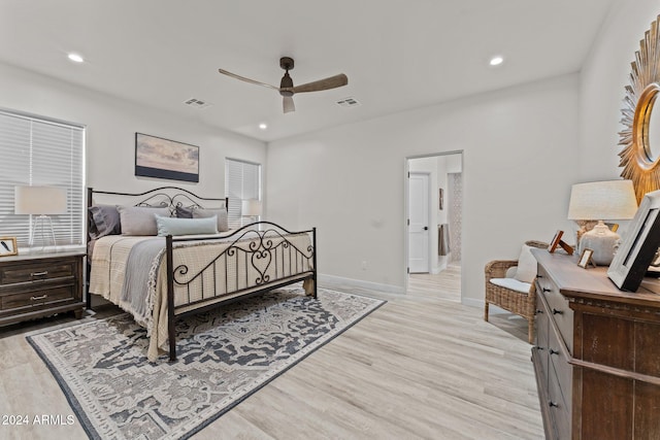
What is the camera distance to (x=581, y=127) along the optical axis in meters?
2.93

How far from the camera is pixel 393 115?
431 cm

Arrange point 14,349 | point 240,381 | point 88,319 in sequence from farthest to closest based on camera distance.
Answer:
point 88,319 > point 14,349 > point 240,381

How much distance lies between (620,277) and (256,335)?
261cm

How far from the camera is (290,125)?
484 centimetres

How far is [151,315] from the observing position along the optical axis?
7.25ft

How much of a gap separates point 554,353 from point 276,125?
15.2ft

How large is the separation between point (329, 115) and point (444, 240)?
3986 mm

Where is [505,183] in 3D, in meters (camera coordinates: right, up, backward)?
(2.19, 0.45, -3.44)

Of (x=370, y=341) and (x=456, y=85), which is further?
(x=456, y=85)

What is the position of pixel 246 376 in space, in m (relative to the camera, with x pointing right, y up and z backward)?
(-0.61, -1.15, -2.02)

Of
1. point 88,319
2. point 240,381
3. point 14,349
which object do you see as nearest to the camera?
point 240,381

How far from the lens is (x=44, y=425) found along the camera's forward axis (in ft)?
5.08

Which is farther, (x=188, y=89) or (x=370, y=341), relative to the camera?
(x=188, y=89)

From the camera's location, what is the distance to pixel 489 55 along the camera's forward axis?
2.70 m

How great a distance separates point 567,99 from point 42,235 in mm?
6185

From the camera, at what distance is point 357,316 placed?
10.5 ft

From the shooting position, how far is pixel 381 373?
2076mm

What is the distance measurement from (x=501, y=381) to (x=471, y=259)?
1.90 metres

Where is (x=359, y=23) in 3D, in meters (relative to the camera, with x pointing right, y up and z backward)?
(0.24, 1.62, -2.26)

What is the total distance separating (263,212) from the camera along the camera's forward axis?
19.5ft

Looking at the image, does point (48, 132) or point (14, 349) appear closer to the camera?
point (14, 349)

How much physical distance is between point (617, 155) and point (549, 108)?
1.53 metres
